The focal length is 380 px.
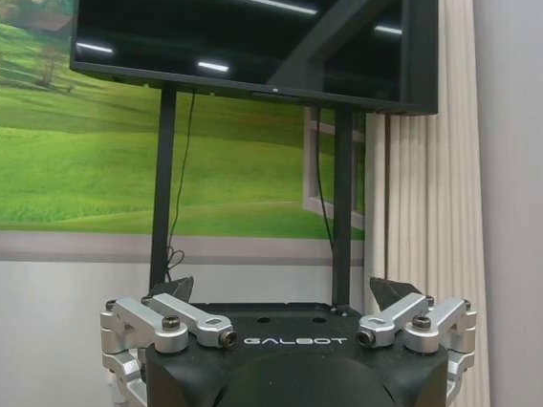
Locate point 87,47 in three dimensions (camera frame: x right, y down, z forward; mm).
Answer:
(-420, -357, 835)

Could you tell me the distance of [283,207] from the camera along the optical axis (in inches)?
46.86

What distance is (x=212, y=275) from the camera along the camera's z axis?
1133 mm

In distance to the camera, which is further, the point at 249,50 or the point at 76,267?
the point at 76,267

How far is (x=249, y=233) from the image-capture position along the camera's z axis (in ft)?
3.817

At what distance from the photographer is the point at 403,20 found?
1043 millimetres

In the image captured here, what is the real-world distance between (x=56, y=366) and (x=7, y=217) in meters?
0.438

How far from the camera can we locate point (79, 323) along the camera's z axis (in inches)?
41.11

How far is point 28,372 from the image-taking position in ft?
3.313

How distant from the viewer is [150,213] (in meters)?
1.102

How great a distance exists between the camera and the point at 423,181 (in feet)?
3.771

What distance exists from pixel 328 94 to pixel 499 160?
59.9 centimetres

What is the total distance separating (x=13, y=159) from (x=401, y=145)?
1.123m

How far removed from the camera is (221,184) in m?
1.151

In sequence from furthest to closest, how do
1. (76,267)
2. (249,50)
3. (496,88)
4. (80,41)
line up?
1. (496,88)
2. (76,267)
3. (249,50)
4. (80,41)

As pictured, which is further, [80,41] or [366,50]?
[366,50]

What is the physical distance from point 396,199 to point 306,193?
275 mm

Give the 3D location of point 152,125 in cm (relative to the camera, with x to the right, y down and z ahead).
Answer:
(-35.8, -23.4, 111.3)

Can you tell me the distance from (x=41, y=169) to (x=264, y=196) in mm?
649

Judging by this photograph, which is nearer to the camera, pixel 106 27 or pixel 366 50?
pixel 106 27

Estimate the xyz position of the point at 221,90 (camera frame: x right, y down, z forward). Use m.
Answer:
(-0.126, -0.283, 0.929)

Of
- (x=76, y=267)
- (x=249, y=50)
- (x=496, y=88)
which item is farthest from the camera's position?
(x=496, y=88)

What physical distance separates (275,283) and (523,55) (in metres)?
0.995
